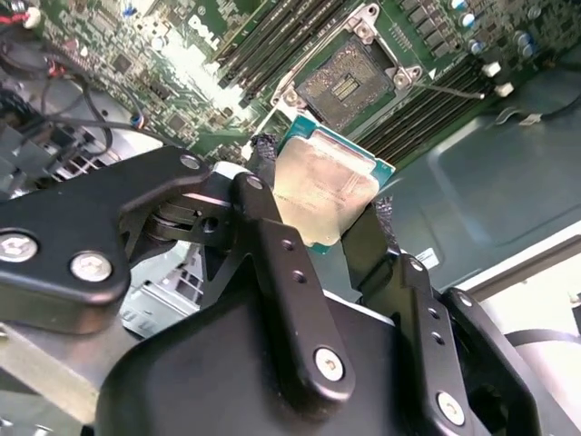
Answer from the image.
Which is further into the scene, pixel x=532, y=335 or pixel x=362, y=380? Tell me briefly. Pixel x=532, y=335 is further away.
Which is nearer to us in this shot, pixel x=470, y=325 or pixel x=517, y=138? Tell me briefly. The closer one is pixel x=470, y=325.
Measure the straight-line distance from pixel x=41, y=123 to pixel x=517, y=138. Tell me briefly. Best guess: 0.331 m.
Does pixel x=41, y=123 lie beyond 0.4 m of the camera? no
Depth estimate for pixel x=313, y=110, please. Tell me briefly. Around 0.288 m.
